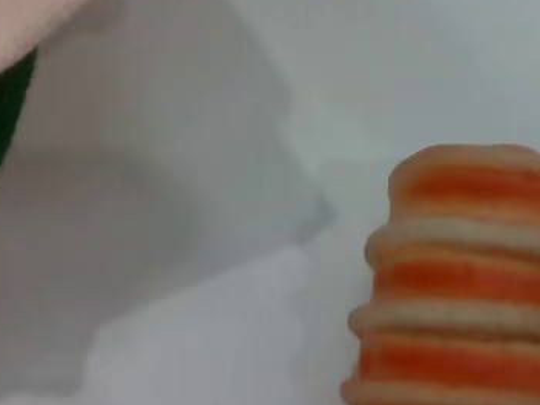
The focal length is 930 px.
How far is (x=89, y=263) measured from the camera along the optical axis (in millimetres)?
237

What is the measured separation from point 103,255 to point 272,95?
0.067m

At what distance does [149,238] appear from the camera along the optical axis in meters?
0.241

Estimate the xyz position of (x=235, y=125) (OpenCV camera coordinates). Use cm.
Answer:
(-1.0, -2.2, 25.9)

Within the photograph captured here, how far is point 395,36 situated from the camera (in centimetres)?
27.8

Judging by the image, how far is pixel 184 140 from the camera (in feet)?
0.839

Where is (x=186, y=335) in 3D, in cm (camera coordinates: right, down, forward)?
(-2.0, 3.3, 23.0)

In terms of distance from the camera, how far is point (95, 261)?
0.237m

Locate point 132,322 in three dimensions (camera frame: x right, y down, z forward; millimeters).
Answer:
(-34, 30, 230)

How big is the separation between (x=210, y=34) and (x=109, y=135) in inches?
1.78

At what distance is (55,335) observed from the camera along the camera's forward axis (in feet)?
0.747

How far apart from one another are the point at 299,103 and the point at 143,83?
4.5cm

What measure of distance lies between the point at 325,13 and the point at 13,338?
0.131 m

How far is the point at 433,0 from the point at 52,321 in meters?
0.149

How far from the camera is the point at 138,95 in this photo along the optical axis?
0.262 m

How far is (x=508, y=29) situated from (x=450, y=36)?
0.019 m

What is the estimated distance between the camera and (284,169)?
25.3 centimetres

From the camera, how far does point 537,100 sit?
10.63 inches
